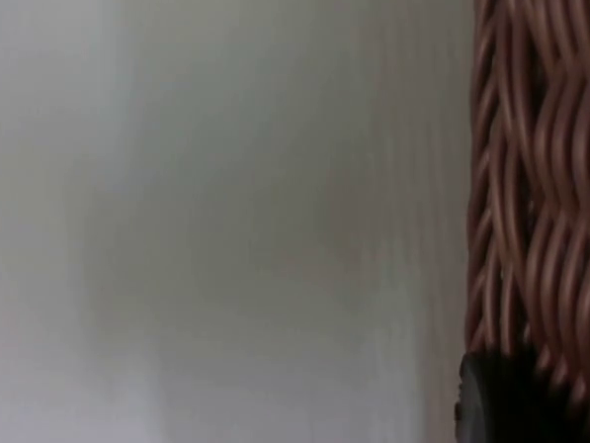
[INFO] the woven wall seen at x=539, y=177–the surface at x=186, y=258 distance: 75 mm
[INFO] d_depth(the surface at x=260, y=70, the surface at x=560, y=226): 40 mm
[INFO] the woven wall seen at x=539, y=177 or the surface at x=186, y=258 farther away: The surface at x=186, y=258
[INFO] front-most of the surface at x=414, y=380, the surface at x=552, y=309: The surface at x=552, y=309
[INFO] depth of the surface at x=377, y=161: 156 mm
